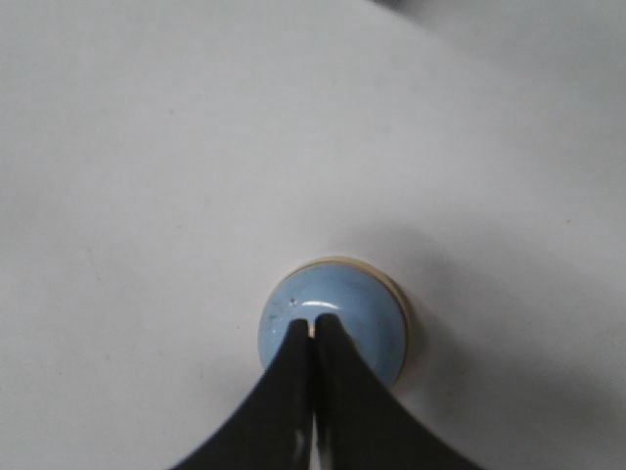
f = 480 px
The difference in camera distance, the spot at pixel (327, 23) minus the bell near (364, 315), is 0.040 m.
Between the spot at pixel (535, 84) and the spot at pixel (75, 174), the nearer to the camera turns out to be the spot at pixel (535, 84).
The depth of the spot at pixel (320, 211) is 0.215 m.
From where the picture was taken, the spot at pixel (567, 67) is about 0.199 m away.
The camera is separated from the spot at pixel (351, 205) by 0.212 m.
The spot at pixel (567, 67) lies at a distance from the bell near (364, 315) of about 0.132 m.
The camera is separated from the spot at pixel (514, 343) by 0.199 m.
